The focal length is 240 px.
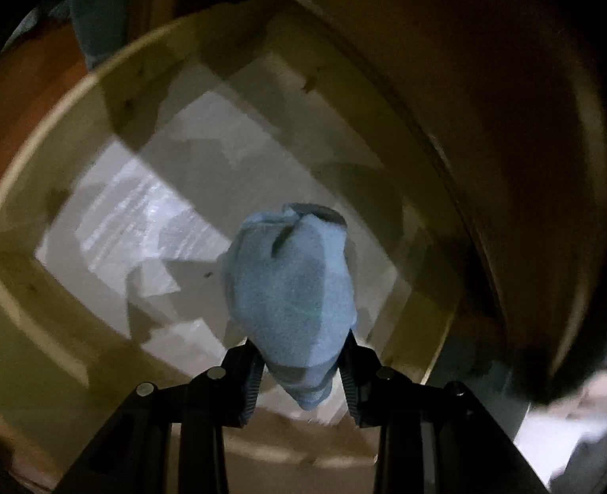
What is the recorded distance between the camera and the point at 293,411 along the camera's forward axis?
0.143 m

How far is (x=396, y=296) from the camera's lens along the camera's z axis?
18.8cm

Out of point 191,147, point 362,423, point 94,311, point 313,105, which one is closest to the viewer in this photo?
point 362,423

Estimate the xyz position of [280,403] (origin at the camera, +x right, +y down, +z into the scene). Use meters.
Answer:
(-0.015, 0.104, 0.138)

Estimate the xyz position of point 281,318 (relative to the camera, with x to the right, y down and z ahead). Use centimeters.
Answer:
(-0.7, 2.4, 8.0)

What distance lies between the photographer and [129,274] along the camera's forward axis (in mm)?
103

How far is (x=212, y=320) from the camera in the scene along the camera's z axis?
0.124 m

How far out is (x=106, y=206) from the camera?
9.6 centimetres

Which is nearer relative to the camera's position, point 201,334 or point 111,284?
point 111,284

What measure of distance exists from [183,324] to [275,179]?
101mm

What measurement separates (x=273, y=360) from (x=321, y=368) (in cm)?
1.9

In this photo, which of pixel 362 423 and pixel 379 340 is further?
pixel 379 340

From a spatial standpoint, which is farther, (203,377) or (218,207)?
(218,207)

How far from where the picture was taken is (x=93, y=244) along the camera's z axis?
92 millimetres

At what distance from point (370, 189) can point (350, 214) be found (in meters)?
0.029

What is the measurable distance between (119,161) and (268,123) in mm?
96

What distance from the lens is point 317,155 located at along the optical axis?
0.160 metres

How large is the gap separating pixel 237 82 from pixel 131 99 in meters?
0.071

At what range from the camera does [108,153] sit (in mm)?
95

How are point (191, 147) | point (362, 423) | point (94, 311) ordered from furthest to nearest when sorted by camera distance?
point (191, 147) > point (94, 311) > point (362, 423)

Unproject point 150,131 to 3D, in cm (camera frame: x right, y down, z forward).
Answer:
(-8.6, -6.7, 10.8)

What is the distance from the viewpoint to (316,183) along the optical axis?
0.159 metres

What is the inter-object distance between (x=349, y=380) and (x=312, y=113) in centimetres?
16.6
